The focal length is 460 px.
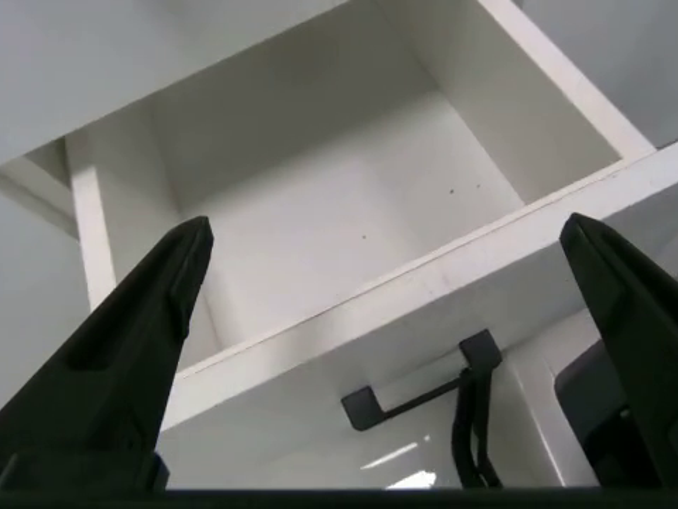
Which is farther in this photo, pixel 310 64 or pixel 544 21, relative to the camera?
pixel 310 64

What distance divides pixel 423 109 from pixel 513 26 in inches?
6.16

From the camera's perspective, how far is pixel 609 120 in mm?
258

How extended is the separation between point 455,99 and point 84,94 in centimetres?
30.5

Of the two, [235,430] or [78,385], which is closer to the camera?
[78,385]

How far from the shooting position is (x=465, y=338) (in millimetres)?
286

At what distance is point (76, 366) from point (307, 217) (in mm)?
355

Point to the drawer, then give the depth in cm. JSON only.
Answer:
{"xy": [544, 85], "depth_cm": 28.8}

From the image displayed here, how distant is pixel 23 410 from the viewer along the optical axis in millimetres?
71

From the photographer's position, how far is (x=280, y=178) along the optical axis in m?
0.455

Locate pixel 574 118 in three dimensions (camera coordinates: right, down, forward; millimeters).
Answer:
(141, -82, 274)

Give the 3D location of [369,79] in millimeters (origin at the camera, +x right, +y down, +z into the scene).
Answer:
(32, -182, 485)

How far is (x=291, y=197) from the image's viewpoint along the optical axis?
44.4 centimetres

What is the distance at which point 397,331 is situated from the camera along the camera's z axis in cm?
22.2

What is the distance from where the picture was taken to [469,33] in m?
0.349

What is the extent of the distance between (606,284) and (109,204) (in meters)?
0.309

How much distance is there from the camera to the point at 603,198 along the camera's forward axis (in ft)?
0.677

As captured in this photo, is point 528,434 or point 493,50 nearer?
point 493,50
